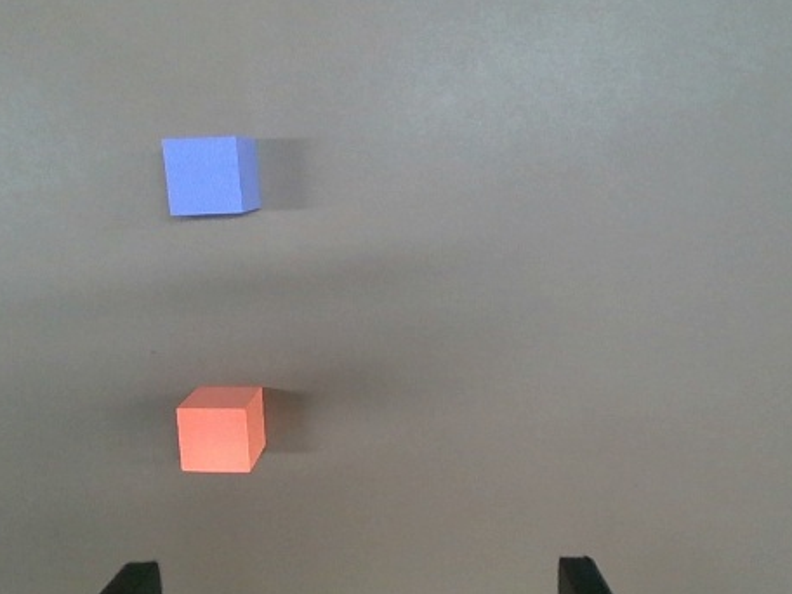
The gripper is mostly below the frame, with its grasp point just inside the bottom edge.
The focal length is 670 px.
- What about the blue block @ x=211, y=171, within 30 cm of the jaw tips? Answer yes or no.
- no
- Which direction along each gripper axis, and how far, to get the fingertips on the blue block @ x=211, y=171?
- 13.9 cm to the left, then 13.8 cm up, then 38.5 cm forward
